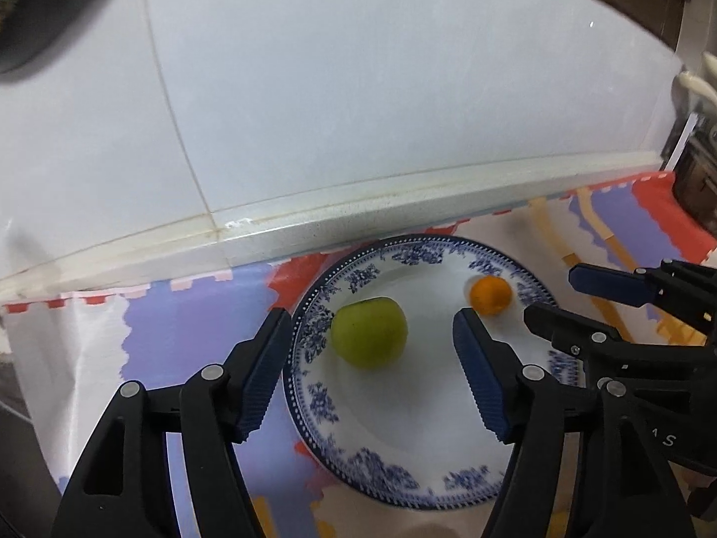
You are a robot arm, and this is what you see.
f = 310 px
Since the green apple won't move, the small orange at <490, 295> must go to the left in the image to meet it.
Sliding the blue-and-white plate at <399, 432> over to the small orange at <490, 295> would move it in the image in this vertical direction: up.
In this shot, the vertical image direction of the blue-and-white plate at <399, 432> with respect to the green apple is down.
